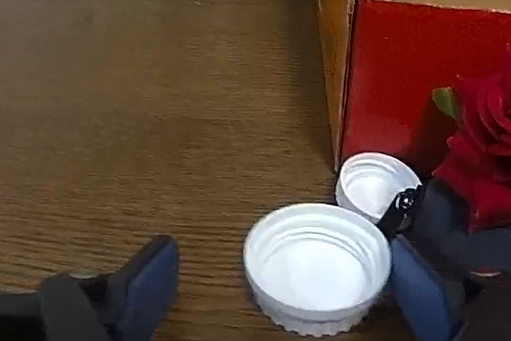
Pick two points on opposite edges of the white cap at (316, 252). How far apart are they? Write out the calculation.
Real span: about 3.8 cm
Edges: (316, 203), (316, 336)
Apparent span = 336 - 203 = 133 px
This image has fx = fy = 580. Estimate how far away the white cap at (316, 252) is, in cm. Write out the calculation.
Depth = focal length * real span / apparent span = 580 * 3.8 / 133 = 16.6 cm
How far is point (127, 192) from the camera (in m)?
0.201
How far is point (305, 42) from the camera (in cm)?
29.9
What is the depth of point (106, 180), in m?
0.205
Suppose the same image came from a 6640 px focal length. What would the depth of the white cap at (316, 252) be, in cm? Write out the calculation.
Depth = focal length * real span / apparent span = 6640 * 3.8 / 133 = 189.7 cm
